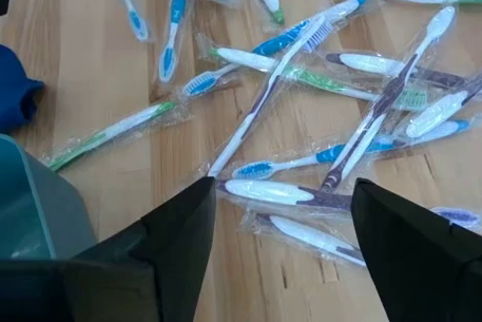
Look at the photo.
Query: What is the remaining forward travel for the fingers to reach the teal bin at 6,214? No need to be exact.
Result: 14 centimeters
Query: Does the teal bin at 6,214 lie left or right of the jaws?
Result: left
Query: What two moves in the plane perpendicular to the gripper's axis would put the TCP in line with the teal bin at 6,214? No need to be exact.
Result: 21 centimeters to the left, then 10 centimeters down
